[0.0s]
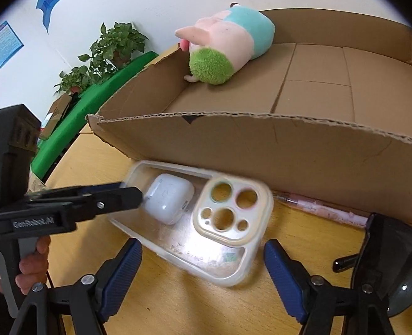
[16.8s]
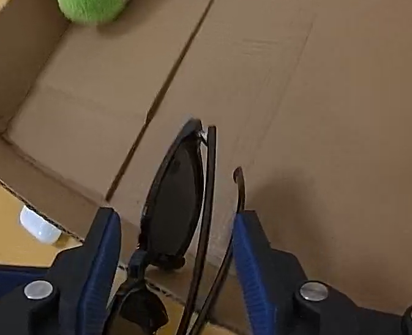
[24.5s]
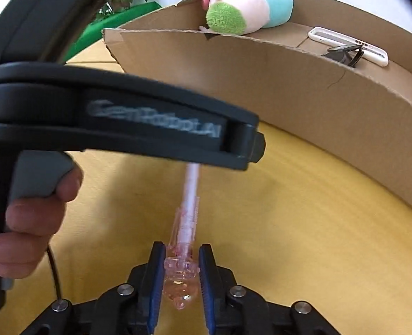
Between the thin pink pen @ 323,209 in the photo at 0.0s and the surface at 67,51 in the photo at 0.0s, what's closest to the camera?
the thin pink pen @ 323,209 in the photo at 0.0s

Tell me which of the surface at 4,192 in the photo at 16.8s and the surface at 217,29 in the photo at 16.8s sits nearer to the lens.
the surface at 217,29 in the photo at 16.8s

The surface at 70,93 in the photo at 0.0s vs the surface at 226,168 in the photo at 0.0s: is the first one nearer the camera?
no

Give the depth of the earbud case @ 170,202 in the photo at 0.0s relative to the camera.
about 15.5 cm

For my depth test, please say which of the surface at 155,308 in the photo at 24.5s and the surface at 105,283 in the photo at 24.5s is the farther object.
the surface at 105,283 in the photo at 24.5s

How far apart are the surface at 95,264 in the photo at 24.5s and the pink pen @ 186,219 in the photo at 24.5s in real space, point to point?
about 8.1 cm

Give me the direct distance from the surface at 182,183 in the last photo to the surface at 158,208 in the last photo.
about 2.7 cm

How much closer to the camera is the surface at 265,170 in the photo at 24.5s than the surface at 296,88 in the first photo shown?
4.3 cm

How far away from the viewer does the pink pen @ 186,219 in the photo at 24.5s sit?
about 11.9 cm

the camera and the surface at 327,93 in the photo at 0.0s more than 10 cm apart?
yes

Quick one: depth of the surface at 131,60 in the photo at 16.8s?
about 30.0 cm

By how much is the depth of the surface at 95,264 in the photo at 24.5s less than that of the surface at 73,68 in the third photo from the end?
136.5 cm

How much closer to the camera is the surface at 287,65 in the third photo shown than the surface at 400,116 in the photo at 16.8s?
7.2 cm

